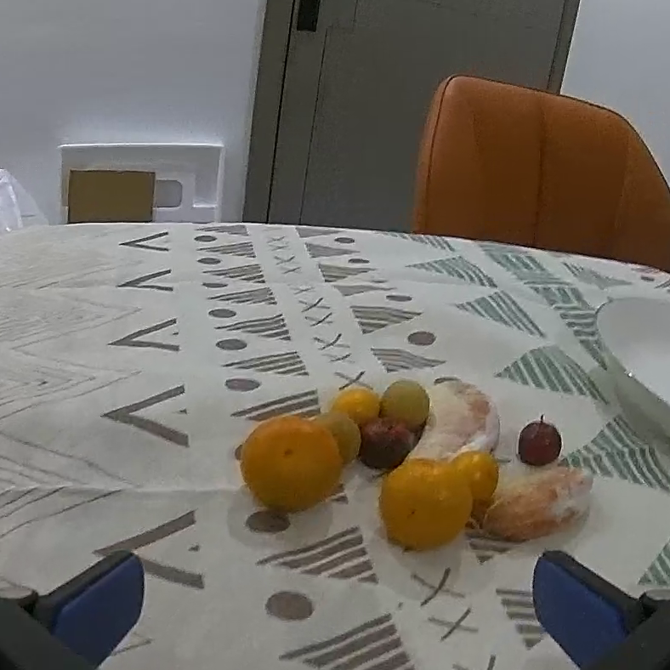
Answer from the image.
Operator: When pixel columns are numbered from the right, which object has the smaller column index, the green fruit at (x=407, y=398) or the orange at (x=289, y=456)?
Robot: the green fruit
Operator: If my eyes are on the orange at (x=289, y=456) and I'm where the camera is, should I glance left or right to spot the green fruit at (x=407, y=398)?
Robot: right
